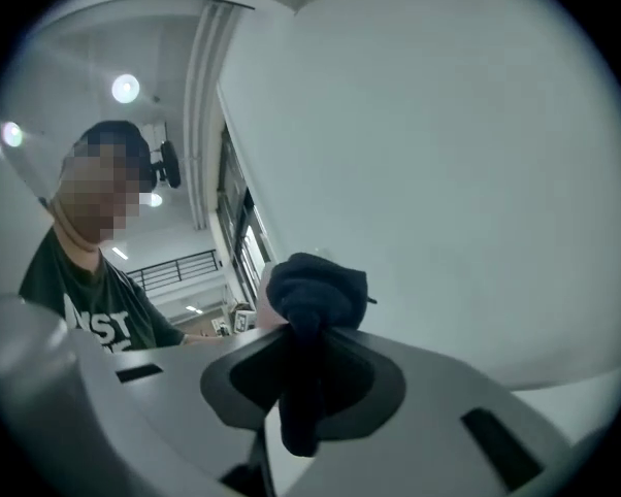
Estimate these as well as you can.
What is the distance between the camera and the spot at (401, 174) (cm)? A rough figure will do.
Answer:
34 cm.
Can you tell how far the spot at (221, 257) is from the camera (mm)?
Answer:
3754 mm.
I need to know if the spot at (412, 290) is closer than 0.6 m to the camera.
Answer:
Yes.
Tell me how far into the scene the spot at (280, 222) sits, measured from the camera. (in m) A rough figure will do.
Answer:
0.89 m.
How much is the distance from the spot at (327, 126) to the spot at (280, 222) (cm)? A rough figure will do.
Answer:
57 cm.
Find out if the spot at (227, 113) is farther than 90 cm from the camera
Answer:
Yes.
